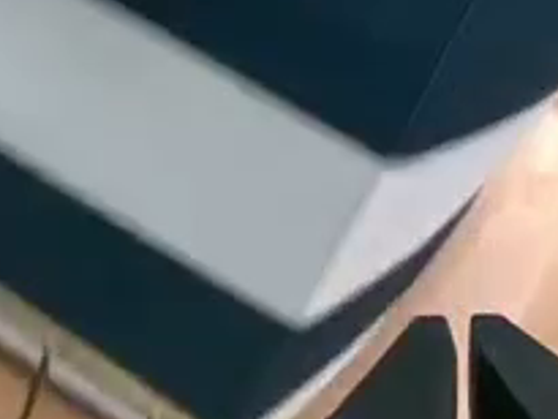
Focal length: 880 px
When the spot at (121, 341) and the spot at (553, 159) are compared by distance to the camera, the closer is the spot at (121, 341).
The actual distance between the spot at (121, 341) and the spot at (254, 96) is close to 101 mm.
Looking through the camera, the spot at (134, 202) is about 244 mm away.
